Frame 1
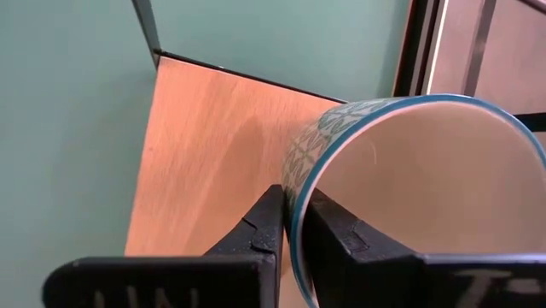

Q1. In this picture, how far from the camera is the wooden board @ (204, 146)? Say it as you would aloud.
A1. seventeen centimetres

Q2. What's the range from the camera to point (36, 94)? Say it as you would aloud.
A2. eighteen centimetres

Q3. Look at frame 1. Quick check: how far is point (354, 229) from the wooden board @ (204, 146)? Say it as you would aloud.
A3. twelve centimetres

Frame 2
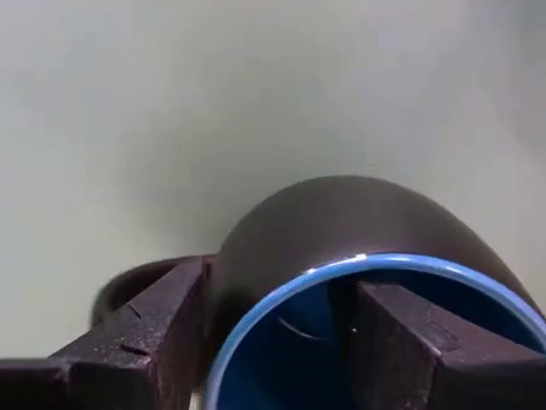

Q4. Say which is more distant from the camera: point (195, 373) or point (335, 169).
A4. point (335, 169)

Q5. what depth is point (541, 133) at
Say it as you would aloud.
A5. twenty centimetres

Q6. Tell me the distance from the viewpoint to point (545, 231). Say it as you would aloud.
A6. twenty centimetres

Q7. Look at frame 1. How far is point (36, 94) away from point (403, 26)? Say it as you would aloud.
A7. thirty-two centimetres

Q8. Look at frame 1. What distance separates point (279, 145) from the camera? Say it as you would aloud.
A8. nineteen centimetres

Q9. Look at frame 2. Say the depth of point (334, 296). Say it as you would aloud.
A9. ten centimetres

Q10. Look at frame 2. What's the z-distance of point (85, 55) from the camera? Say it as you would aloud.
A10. nineteen centimetres

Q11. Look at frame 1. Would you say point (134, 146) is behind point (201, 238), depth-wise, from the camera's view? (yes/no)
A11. yes

